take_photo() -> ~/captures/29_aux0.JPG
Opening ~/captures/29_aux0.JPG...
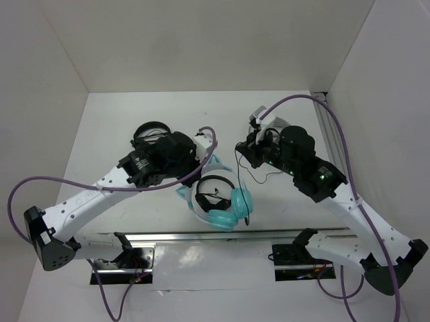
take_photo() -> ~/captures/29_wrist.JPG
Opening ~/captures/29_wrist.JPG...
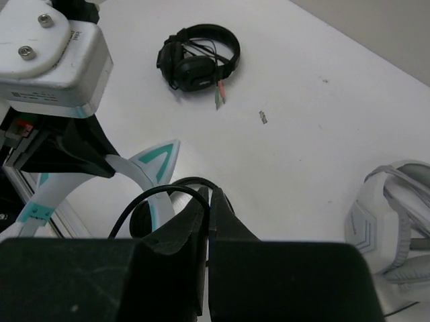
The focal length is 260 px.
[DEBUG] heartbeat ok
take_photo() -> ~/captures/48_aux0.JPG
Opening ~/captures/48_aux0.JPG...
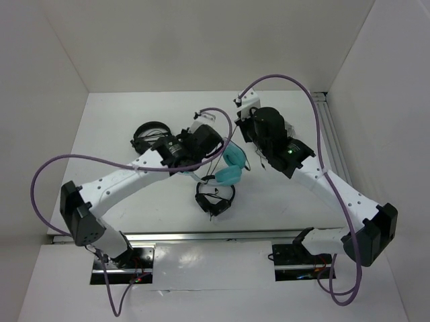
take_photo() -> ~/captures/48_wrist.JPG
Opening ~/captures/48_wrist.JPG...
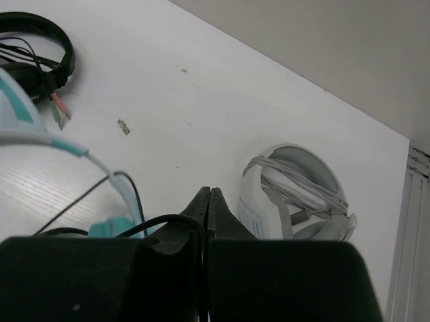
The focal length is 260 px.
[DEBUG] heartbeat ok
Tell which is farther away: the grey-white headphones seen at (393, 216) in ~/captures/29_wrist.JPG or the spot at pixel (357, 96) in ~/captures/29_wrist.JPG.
spot at pixel (357, 96) in ~/captures/29_wrist.JPG
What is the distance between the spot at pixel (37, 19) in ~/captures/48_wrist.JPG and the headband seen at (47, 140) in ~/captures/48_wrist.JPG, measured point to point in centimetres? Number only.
38.0
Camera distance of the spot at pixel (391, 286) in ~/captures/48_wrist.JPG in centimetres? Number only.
48.1
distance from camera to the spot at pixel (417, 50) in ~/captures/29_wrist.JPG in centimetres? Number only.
52.7
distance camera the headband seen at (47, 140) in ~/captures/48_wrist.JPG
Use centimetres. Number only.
18.9
